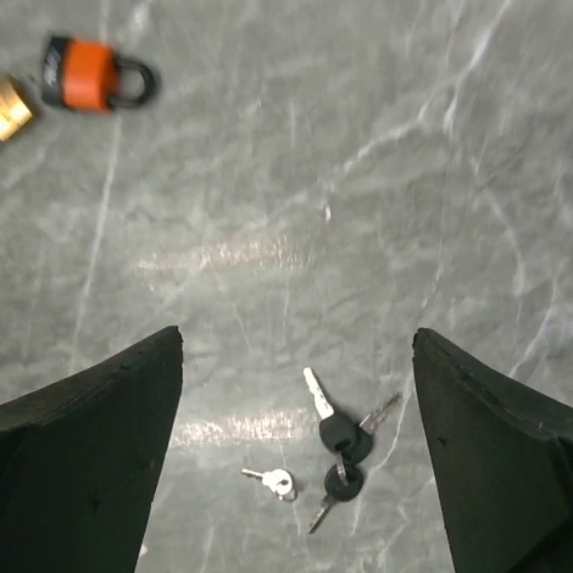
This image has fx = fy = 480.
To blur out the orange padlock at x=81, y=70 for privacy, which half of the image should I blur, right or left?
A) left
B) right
A)
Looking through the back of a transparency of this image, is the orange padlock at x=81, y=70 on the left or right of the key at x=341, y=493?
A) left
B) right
B)
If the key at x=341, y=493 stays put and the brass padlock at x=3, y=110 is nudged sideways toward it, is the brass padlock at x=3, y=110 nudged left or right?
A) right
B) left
A)
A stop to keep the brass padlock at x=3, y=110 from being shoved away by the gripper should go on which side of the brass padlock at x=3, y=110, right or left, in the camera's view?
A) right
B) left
B)
